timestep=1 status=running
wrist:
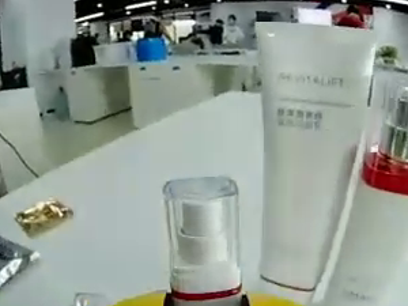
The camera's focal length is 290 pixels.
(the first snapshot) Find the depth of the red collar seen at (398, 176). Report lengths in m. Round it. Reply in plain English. From where the picture was taken, the red collar seen at (398, 176) is about 0.1 metres away.
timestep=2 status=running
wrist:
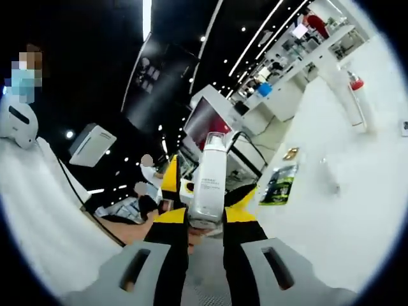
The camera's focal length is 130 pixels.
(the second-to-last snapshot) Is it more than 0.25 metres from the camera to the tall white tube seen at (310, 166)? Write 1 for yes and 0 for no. 0
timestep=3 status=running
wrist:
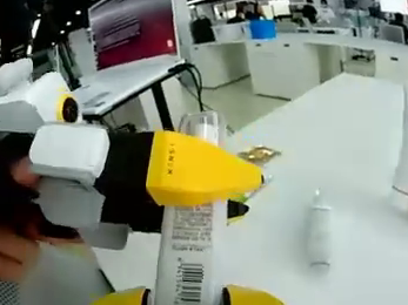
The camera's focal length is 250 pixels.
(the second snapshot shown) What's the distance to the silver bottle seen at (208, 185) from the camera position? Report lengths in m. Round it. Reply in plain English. In camera coordinates, the silver bottle seen at (208, 185) has a depth of 0.1 metres.
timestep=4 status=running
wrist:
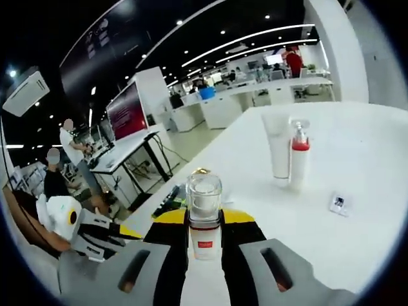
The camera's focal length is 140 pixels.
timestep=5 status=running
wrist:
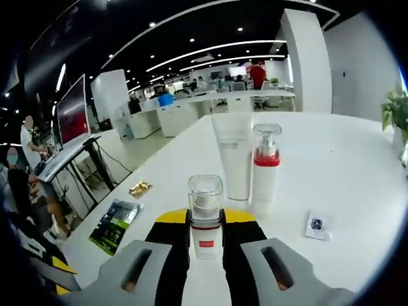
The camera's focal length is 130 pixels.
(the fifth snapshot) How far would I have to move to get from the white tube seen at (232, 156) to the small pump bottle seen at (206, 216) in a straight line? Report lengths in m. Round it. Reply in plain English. The vector from the white tube seen at (232, 156) to the small pump bottle seen at (206, 216) has a length of 0.1 metres.
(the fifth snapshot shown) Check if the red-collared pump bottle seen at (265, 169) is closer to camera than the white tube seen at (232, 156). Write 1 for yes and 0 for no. 1
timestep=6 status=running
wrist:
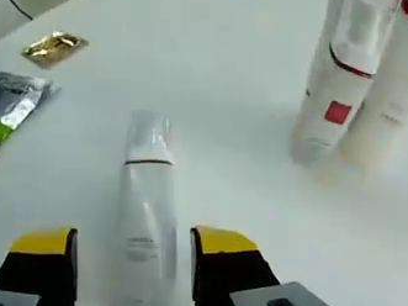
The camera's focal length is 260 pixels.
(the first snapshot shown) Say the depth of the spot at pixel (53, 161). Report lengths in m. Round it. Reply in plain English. The z-distance from the camera to the spot at pixel (53, 161) is 2.4 metres.
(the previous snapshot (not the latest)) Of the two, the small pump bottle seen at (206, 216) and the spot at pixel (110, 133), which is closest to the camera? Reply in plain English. In the comparison between the small pump bottle seen at (206, 216) and the spot at pixel (110, 133), the closer to the camera is the small pump bottle seen at (206, 216).
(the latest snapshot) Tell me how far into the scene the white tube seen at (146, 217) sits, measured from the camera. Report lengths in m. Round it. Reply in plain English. The camera sees the white tube seen at (146, 217) at a depth of 0.1 metres.
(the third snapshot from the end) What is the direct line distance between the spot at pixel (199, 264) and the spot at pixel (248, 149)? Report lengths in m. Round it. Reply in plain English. The 3D distance between the spot at pixel (199, 264) and the spot at pixel (248, 149) comes to 0.4 metres.
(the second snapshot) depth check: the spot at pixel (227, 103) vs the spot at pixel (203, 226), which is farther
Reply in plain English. For the spot at pixel (227, 103) versus the spot at pixel (203, 226), the deeper object is the spot at pixel (227, 103).
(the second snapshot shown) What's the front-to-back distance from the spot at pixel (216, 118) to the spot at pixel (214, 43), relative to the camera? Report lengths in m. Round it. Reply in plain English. Subtracting the depth of the spot at pixel (216, 118) from that of the spot at pixel (214, 43) gives 2.3 metres.
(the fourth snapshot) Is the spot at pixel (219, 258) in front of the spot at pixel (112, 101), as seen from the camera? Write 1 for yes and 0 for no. 1
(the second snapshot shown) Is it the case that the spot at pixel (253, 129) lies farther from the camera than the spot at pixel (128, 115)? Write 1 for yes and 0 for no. 1
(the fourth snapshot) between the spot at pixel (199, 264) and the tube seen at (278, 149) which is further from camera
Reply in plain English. Of the spot at pixel (199, 264) and the tube seen at (278, 149), the one farther from the camera is the tube seen at (278, 149).
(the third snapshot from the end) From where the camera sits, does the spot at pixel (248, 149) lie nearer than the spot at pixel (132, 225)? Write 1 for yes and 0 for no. 0
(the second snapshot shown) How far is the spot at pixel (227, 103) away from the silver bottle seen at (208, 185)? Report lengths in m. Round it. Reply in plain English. The spot at pixel (227, 103) and the silver bottle seen at (208, 185) are 4.9 metres apart.
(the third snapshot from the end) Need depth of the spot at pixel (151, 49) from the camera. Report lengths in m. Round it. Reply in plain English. The image puts the spot at pixel (151, 49) at a depth of 2.7 metres.
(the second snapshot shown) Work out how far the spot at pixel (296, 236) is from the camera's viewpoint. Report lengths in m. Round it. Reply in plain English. The range from the camera to the spot at pixel (296, 236) is 0.2 metres.
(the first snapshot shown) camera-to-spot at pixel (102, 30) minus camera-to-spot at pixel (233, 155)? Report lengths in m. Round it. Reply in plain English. The difference in camera distance, the spot at pixel (102, 30) minus the spot at pixel (233, 155), is 4.5 metres.
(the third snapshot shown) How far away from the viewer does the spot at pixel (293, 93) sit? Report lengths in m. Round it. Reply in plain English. From the lens, the spot at pixel (293, 93) is about 2.7 metres away.
